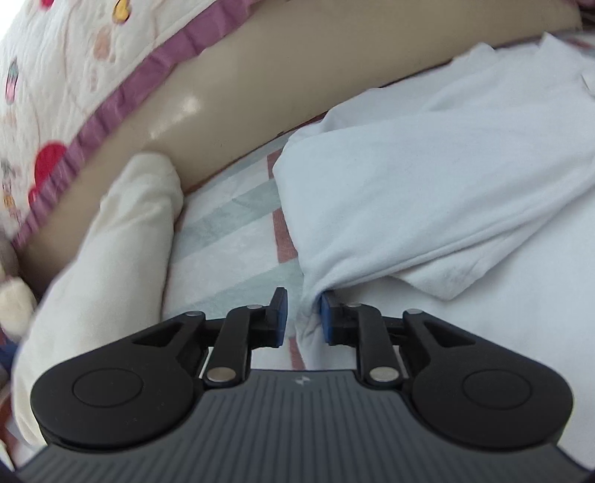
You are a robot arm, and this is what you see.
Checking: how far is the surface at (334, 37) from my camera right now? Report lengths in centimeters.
approximately 30.5cm

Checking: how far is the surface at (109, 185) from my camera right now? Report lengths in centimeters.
approximately 39.1cm

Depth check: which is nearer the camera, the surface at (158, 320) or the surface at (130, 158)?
the surface at (158, 320)

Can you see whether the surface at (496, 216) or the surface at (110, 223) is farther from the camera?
the surface at (110, 223)

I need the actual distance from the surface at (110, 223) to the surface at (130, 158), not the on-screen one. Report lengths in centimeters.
approximately 14.3cm

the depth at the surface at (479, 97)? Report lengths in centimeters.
approximately 21.7cm

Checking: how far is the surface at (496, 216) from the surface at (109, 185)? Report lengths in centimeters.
approximately 51.6cm

